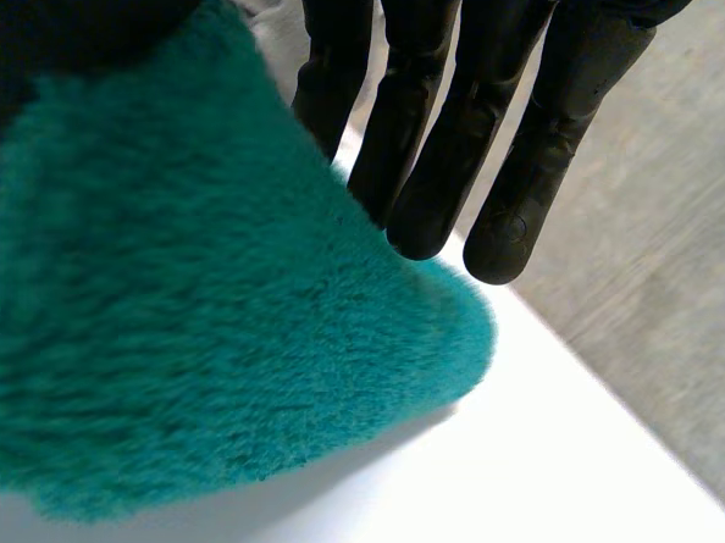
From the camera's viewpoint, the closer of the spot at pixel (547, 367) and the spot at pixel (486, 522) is the spot at pixel (486, 522).
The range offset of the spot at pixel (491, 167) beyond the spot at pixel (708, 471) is eighteen centimetres.
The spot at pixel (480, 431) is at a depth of twenty-two centimetres.
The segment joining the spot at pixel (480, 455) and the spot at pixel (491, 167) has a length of fifty-one centimetres.
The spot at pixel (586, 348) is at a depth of fifty-five centimetres.
